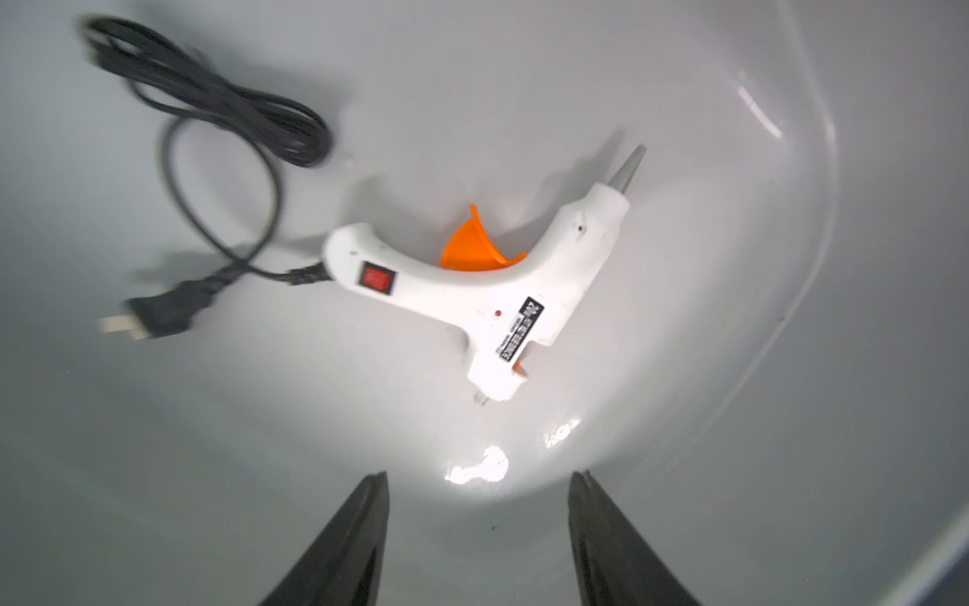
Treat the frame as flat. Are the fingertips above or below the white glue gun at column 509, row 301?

below

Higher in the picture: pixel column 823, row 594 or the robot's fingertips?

the robot's fingertips

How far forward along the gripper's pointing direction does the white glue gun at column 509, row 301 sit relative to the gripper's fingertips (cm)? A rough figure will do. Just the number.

7

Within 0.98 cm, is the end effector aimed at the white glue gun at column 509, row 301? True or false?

false

